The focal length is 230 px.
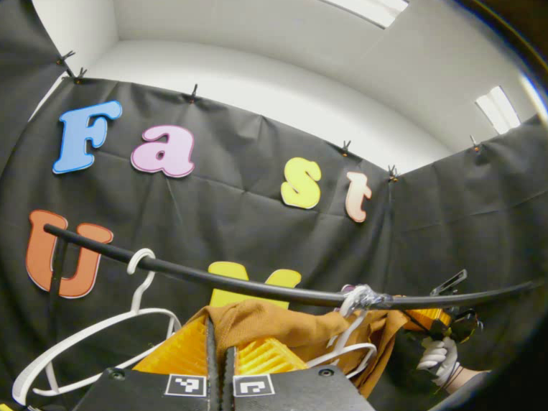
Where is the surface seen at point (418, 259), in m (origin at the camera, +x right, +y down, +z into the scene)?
(0.643, 0.250, 0.842)

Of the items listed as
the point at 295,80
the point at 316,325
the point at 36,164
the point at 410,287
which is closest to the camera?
the point at 316,325

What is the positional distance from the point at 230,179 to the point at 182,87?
0.505 m

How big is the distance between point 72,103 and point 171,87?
407mm

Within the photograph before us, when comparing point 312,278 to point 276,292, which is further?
point 312,278

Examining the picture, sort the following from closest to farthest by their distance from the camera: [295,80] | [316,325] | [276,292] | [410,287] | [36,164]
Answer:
[316,325] < [276,292] < [36,164] < [410,287] < [295,80]

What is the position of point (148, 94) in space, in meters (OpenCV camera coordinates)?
(-0.446, -0.488, 0.692)

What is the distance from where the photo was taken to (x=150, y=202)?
0.611m

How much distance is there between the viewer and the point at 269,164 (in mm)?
827

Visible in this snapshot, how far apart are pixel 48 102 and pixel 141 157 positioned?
0.522 m

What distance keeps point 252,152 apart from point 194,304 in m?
0.599

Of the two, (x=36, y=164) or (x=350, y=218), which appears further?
(x=350, y=218)

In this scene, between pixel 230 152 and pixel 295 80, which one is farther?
pixel 295 80

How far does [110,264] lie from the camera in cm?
50.5

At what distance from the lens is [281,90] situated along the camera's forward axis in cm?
131.6

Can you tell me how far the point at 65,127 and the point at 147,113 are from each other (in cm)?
31.1

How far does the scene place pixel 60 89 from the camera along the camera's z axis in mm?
502

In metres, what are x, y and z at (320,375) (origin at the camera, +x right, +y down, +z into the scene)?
(0.022, 0.071, 0.064)

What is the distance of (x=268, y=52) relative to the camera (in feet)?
4.507

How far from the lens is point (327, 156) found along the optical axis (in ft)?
3.169

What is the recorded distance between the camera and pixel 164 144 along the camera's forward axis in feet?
2.213

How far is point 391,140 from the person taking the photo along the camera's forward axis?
4.752 ft

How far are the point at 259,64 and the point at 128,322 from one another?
1776 millimetres
